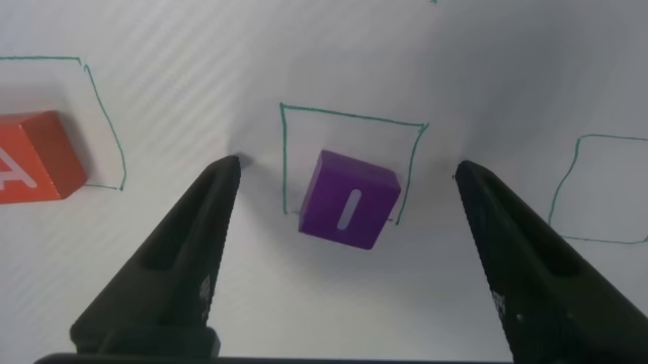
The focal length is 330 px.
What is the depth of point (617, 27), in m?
0.105
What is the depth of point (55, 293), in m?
0.159
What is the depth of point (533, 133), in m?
0.121
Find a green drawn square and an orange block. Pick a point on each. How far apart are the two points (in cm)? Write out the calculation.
Green drawn square: at (285, 106), depth ≈ 11.6 cm
Orange block: at (42, 170), depth ≈ 11.1 cm
Offset across the image ≈ 8.6 cm
Depth offset = 11.6 - 11.1 = 0.5 cm
Straight-line distance = √(offset across the image² + depth offset²) = √(8.6² + 0.5²) = 8.6 cm
